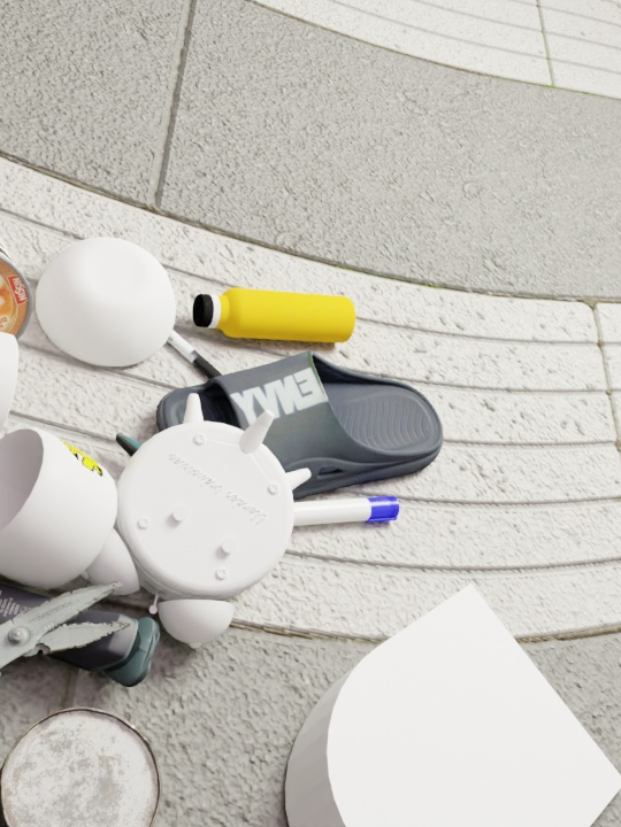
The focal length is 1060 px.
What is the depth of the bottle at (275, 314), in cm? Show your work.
Edges: (192, 309), (356, 321)
Actual size across the line of sight: about 14.4 cm
Apparent size = sqrt((356 - 192)^2 + (321 - 309)^2) = 164 px
Depth = focal length * actual size / apparent size = 1060 * 14.4 / 164 = 93.1 cm
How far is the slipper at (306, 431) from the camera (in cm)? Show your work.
Edges: (157, 408), (441, 446)
Actual size across the line of sight: about 23.3 cm
Apparent size = sqrt((441 - 157)^2 + (446 - 408)^2) = 287 px
Depth = focal length * actual size / apparent size = 1060 * 23.3 / 287 = 86.1 cm
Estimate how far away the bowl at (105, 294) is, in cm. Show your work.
Edges: (35, 302), (176, 302)
Actual size across the line of sight: about 11.4 cm
Apparent size = 176 - 35 = 141 px
Depth = focal length * actual size / apparent size = 1060 * 11.4 / 141 = 85.7 cm
